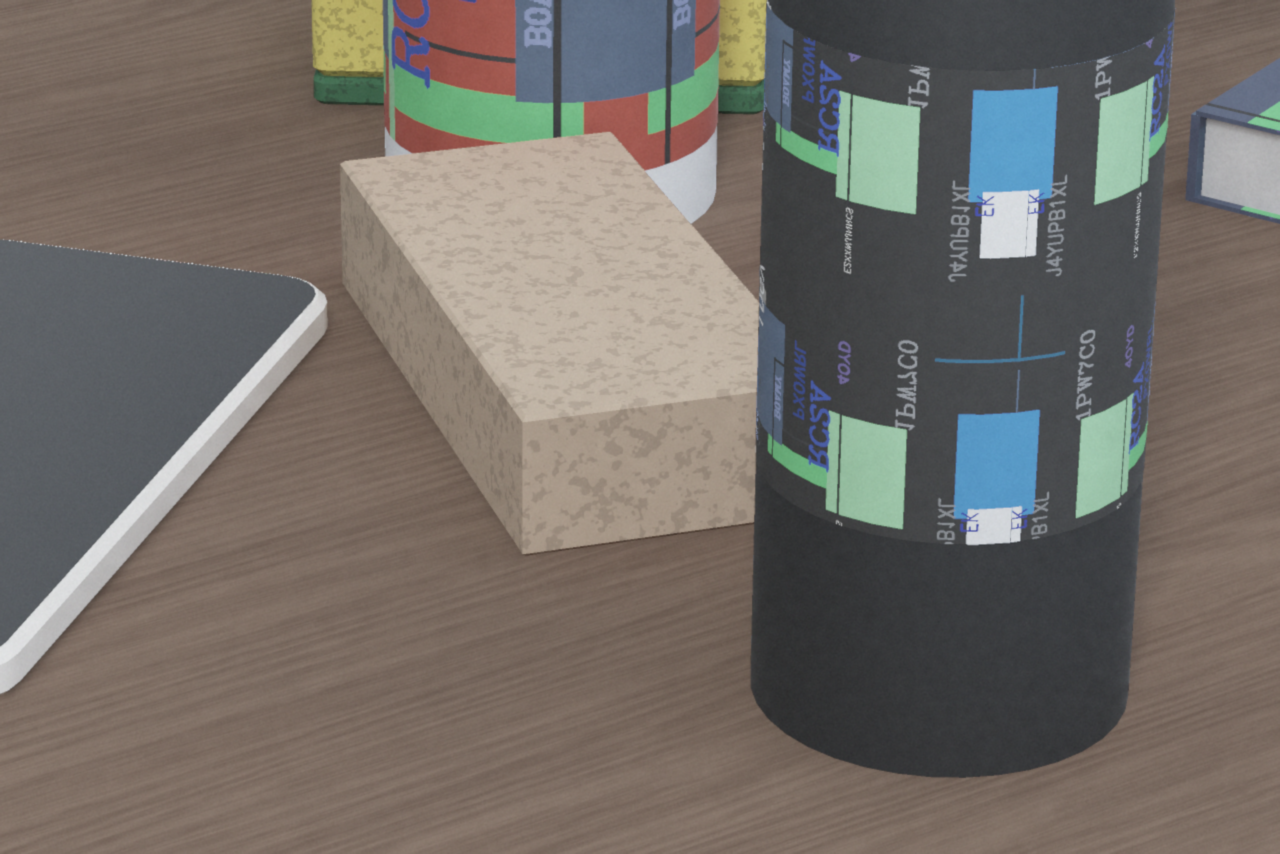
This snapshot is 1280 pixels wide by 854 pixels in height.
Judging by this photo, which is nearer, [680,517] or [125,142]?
[680,517]

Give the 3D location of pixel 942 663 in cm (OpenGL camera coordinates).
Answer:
(4.6, -3.6, -65.8)

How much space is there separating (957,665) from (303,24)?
0.351 meters

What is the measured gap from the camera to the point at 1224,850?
2.125 ft

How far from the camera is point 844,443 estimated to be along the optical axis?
64.8cm

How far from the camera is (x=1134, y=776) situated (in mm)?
667

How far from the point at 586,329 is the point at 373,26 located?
17.8 cm

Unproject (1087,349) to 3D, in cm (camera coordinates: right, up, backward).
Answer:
(6.6, 1.1, -64.1)

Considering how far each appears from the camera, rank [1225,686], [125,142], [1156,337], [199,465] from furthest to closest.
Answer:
1. [125,142]
2. [1156,337]
3. [199,465]
4. [1225,686]

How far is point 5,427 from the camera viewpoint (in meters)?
0.755

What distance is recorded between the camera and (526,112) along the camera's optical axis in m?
0.836

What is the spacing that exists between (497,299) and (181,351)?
0.062 meters

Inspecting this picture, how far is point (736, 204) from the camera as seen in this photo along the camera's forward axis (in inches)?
34.32

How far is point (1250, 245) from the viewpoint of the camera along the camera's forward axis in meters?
0.856

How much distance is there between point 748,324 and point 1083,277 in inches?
5.03

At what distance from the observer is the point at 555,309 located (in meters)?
0.760

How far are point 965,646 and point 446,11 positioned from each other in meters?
0.227

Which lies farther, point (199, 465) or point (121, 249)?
point (121, 249)

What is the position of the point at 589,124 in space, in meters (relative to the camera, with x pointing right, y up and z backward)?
(-0.010, 0.058, -0.838)

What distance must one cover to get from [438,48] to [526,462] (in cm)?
14.1

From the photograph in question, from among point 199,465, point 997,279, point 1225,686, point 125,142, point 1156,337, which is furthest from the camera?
point 125,142

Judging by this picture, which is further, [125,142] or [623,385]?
[125,142]

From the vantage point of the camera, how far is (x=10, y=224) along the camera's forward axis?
0.858m
